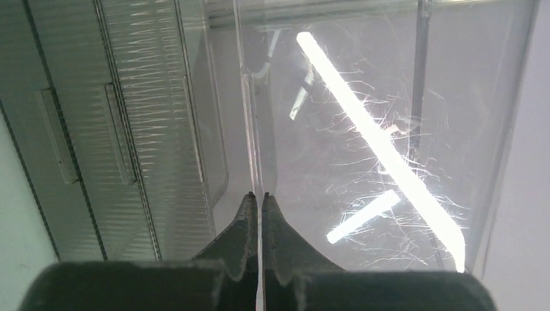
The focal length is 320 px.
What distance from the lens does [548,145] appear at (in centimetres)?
40.1

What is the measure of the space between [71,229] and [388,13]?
349 mm

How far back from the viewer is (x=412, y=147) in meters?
0.35

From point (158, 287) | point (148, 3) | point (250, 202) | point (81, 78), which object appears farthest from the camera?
point (81, 78)

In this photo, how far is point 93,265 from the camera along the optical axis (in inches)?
1.28

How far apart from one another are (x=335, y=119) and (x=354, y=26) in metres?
0.09

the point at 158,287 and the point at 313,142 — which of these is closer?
the point at 158,287

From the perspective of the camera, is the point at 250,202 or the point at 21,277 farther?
the point at 21,277

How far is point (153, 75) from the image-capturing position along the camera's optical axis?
0.19m

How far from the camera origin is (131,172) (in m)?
0.22

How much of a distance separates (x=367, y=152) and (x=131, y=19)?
0.860 ft

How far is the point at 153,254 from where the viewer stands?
9.69 inches

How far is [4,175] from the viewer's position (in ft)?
0.75

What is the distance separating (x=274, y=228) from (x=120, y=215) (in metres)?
0.18

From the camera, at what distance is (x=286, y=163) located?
360 mm

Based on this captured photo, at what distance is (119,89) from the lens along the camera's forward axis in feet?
0.65

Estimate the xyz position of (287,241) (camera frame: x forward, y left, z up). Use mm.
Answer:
(89, -3, -24)

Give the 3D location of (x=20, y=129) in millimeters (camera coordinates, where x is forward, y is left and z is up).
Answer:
(223, 186, 19)

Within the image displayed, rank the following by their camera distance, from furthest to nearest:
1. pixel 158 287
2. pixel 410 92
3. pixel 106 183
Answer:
pixel 410 92, pixel 106 183, pixel 158 287

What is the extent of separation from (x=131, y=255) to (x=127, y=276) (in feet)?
0.83

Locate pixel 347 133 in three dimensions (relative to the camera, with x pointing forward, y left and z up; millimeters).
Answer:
(346, -78, 23)

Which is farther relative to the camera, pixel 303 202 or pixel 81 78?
pixel 303 202
